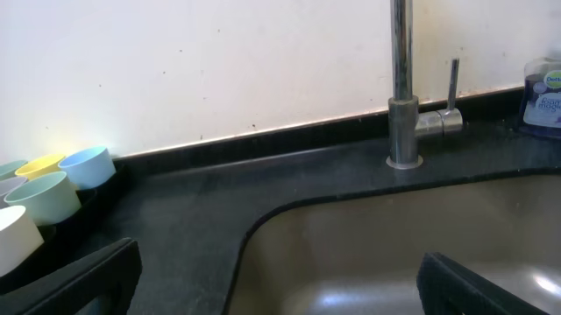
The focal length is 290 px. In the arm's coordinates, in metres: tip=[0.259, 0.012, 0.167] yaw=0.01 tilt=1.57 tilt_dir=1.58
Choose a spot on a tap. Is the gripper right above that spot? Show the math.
Tap: pixel (402, 87)
Going straight down, the gripper lands: below the picture
Offset right in the picture: about 0.144 m
Offset up in the picture: about 0.304 m
Picture right, in the arm's axes = (cos(yaw), sin(yaw)) = (cos(0.01), sin(0.01)) = (1.000, 0.010)
Picture up, in the arm's axes = (-sin(yaw), cos(yaw)) = (-0.010, 1.000)
Move = offset right * picture right + offset up * picture up = 0.144 * (1.000, 0.010) + 0.304 * (-0.010, 1.000) = (0.141, 0.305) m
Goal = tip + move = (0.259, 0.012) + (0.141, 0.305) = (0.400, 0.317) m
Distance to move = sqrt(0.141^2 + 0.305^2) = 0.336 m
Lined up (within 0.02 m)? 0.336 >= 0.02, so no
